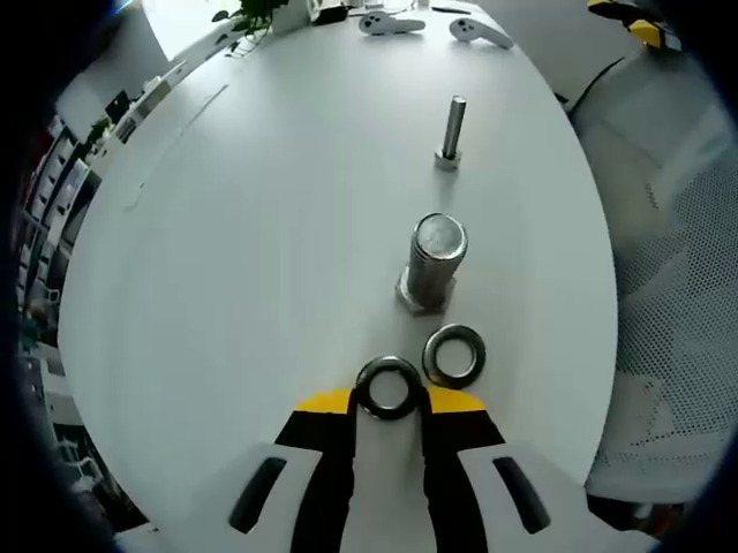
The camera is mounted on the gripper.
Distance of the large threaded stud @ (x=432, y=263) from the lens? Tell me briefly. Roughly 3.1 in from the viewpoint.
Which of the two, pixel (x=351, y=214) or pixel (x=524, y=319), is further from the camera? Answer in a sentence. Pixel (x=351, y=214) is deeper.
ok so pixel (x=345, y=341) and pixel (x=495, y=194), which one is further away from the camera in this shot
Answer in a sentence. It would be pixel (x=495, y=194).
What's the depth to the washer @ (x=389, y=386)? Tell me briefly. Depth: 4.9 in.
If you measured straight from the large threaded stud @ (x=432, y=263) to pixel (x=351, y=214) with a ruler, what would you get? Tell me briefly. Around 3.8 in.
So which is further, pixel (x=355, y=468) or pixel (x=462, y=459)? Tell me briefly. Pixel (x=355, y=468), by depth.
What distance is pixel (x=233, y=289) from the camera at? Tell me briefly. 5.8 in or so.
